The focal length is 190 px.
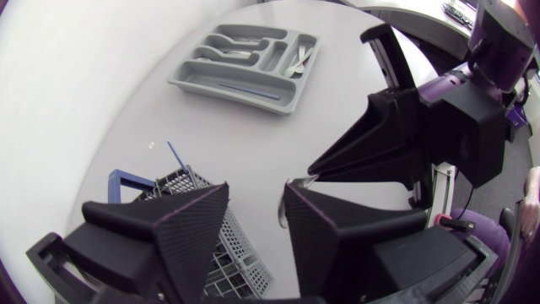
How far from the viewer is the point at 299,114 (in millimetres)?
406

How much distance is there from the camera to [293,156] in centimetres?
36.5

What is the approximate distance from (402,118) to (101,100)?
2.488ft

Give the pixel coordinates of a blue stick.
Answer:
(173,154)

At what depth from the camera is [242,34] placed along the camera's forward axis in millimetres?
563

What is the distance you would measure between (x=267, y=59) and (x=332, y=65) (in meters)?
0.173

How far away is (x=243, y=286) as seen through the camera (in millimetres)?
173

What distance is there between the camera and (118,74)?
0.509 m

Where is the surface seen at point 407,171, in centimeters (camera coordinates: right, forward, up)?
(10.6, 10.8, -2.5)

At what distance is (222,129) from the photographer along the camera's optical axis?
0.426 meters

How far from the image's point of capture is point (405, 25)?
1.368 m

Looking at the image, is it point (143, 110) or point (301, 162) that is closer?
point (301, 162)

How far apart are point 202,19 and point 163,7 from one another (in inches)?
9.11

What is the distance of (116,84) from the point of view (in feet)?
1.696

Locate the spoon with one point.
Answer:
[281, 217]

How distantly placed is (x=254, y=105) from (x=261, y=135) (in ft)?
0.211

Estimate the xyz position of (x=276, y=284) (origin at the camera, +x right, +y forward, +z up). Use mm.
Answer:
(25, 261, -253)

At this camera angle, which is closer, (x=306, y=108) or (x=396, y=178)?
(x=396, y=178)

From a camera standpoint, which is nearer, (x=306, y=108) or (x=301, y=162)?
(x=301, y=162)
